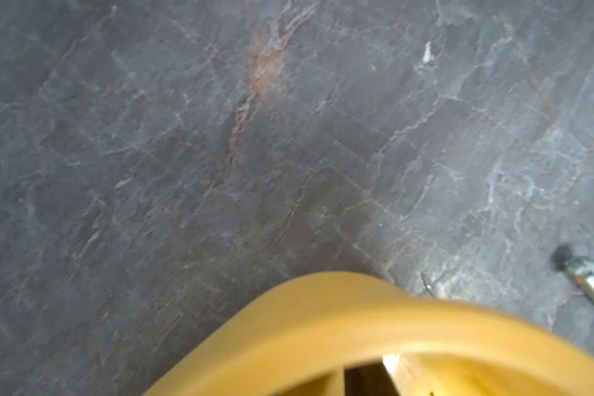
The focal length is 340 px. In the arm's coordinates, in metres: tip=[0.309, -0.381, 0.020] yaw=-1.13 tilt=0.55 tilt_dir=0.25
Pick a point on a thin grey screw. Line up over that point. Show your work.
Thin grey screw: pixel (579, 267)
Spot straight below the gripper: (300, 337)
Error right in the image ≈ 0.093 m
Error up in the image ≈ 0.018 m
Image right, in the arm's axes = (cos(yaw), sin(yaw)) = (cos(-1.13), sin(-1.13)) = (0.427, -0.904)
Image up, in the arm's axes = (-sin(yaw), cos(yaw)) = (0.904, 0.427)
Move = error right × image right + error up × image up = 0.093 × (0.427, -0.904) + 0.018 × (0.904, 0.427) = (0.056, -0.076) m
Target = tip + move = (0.309, -0.381) + (0.056, -0.076) = (0.365, -0.457) m
Length of the move = √(0.056² + (-0.076)²) = 0.094 m
Lined up to begin with (within 0.02 m)? 0.094 ≥ 0.02, so no
